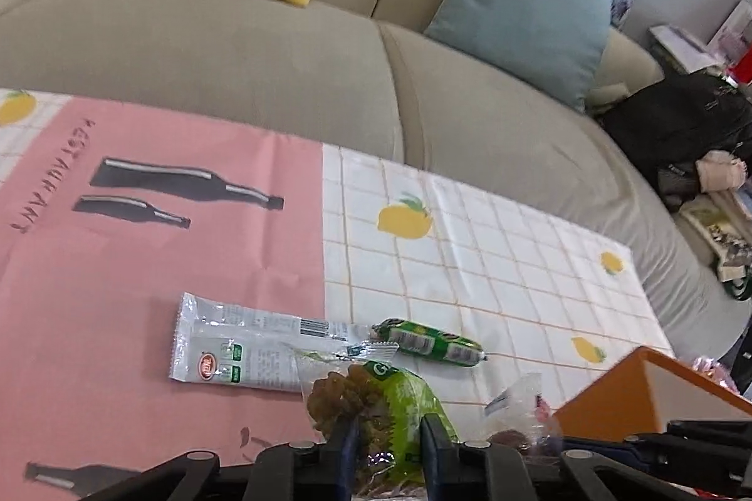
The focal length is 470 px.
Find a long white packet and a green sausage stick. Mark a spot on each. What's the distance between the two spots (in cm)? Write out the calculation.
Long white packet: at (242, 352), depth ~ 28.1 cm
Green sausage stick: at (432, 340), depth ~ 33.9 cm
Offset across the image ~ 12.2 cm
Depth offset = 33.9 - 28.1 = 5.8 cm
Distance = sqrt(offset across the image**2 + depth offset**2) = sqrt(12.2**2 + 5.8**2) = 13.5 cm
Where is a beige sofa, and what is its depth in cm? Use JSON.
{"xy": [242, 52], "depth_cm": 53.9}
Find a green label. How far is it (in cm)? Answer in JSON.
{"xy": [385, 404], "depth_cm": 14.7}
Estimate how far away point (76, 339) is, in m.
0.242
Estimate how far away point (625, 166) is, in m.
0.918
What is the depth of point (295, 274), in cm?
35.3
